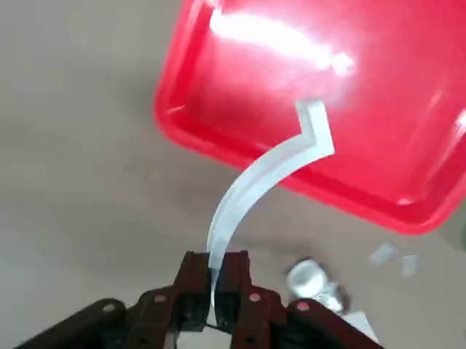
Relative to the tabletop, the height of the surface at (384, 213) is 21 millimeters.
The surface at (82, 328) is 244 millimeters above the tabletop.
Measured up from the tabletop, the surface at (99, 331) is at 241 millimeters.
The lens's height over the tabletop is 307 millimeters.
